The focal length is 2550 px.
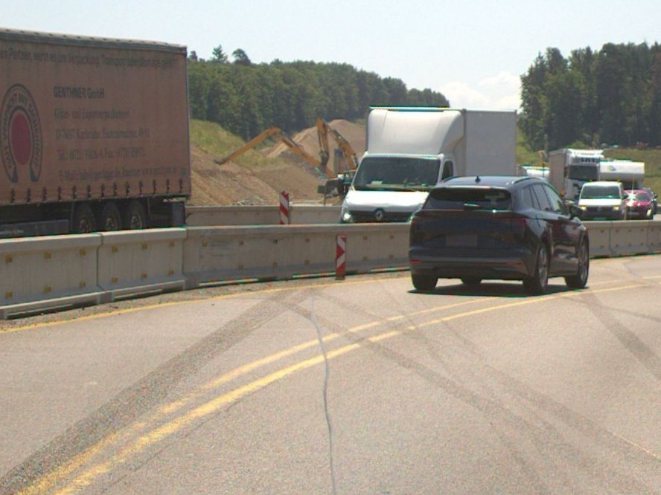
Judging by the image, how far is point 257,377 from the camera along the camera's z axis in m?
19.4

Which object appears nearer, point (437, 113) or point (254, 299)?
point (254, 299)

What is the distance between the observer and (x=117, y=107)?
4582cm

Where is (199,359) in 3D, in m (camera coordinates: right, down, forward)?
(-1.09, 0.92, 21.21)

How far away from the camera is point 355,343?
77.2 feet

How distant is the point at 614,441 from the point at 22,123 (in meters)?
27.7

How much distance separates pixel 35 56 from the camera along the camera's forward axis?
42.4 metres

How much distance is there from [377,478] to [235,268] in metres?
21.6

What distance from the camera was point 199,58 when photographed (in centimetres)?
5000

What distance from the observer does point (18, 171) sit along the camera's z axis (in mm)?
41463

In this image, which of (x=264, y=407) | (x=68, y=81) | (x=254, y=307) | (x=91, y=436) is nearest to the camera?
(x=91, y=436)

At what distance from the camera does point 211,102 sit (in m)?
50.7

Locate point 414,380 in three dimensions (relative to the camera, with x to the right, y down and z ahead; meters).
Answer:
(0.63, 0.99, 19.09)

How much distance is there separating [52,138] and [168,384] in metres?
24.8

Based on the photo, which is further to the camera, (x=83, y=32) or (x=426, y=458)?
(x=83, y=32)

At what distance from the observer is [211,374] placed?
19465 mm

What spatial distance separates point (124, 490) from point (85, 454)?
159 centimetres

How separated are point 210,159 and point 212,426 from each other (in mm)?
35216

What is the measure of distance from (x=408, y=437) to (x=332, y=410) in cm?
176

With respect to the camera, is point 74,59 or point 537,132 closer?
point 74,59

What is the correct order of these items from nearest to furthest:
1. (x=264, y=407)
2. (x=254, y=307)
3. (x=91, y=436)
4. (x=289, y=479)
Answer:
1. (x=289, y=479)
2. (x=91, y=436)
3. (x=264, y=407)
4. (x=254, y=307)

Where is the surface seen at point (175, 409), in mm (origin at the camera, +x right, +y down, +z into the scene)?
(-1009, 1050, 16650)

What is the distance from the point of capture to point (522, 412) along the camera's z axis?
55.5 ft
